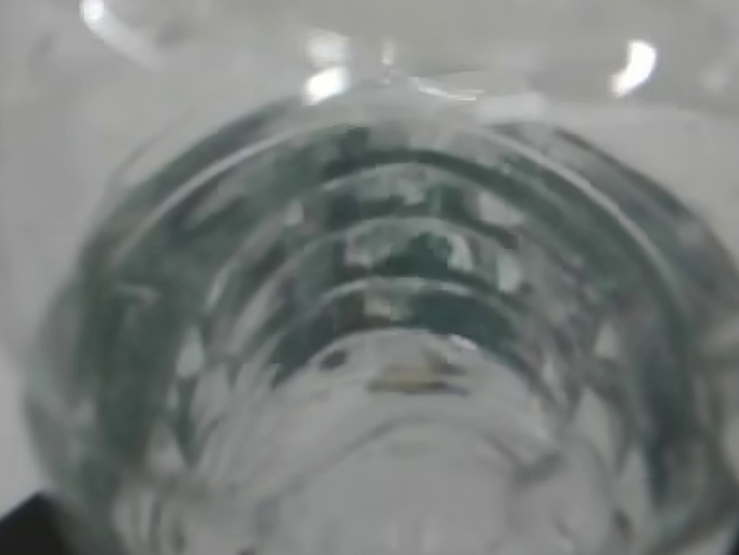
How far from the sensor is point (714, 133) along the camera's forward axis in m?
0.462

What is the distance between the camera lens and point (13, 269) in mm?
365

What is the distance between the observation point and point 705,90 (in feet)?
1.552

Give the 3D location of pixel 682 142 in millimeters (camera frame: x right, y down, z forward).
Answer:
(165, -71, 455)

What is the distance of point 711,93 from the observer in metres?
0.473

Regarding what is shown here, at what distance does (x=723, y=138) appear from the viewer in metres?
0.460

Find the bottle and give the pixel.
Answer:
(390, 330)

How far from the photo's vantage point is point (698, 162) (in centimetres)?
44.3

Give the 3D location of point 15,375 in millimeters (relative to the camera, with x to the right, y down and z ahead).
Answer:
(-126, 34, 324)

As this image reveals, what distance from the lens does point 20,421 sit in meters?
0.308

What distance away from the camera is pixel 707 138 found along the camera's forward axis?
0.459m
